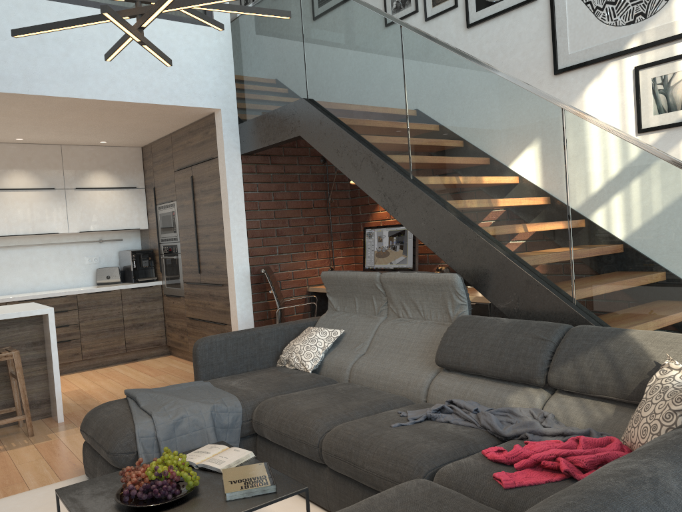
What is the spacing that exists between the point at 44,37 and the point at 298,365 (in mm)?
3032

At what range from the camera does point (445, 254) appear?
340 cm

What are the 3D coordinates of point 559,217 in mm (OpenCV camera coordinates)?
(1054, -185, 2853)

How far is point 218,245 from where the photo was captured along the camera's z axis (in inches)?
213

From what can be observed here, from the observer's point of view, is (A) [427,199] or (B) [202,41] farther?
(B) [202,41]

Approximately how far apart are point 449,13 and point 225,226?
260cm

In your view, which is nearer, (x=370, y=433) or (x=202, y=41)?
(x=370, y=433)

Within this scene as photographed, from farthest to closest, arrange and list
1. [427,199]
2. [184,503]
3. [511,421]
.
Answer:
[427,199] → [511,421] → [184,503]

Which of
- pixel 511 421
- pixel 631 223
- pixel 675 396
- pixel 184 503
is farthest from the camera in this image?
pixel 631 223

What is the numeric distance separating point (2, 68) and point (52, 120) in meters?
1.00

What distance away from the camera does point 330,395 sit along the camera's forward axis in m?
3.07

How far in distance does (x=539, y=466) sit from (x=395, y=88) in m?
2.47

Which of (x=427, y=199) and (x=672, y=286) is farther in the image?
(x=427, y=199)

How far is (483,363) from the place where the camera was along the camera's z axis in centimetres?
276

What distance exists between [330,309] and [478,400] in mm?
1638

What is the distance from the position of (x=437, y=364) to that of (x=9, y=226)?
16.3 feet

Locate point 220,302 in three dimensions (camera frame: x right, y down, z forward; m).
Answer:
(-1.11, 0.43, 5.48)

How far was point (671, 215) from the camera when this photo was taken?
96.0 inches

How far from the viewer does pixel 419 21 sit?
5048mm

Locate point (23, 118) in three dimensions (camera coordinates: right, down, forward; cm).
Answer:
(-268, -116, 498)

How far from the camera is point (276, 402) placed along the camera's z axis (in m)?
3.00

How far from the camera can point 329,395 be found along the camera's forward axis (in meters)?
3.06

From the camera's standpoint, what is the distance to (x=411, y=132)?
11.8 feet
